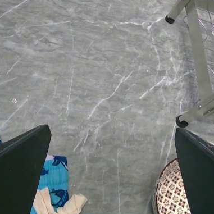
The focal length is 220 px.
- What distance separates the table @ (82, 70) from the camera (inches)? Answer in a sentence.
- The table @ (82, 70) appears at a camera distance of 14.9 inches.
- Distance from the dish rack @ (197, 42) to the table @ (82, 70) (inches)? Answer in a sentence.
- The table @ (82, 70) and the dish rack @ (197, 42) are 8.8 inches apart.
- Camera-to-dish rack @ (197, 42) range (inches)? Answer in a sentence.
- The estimated depth of the dish rack @ (197, 42) from the camera is 15.8 inches.
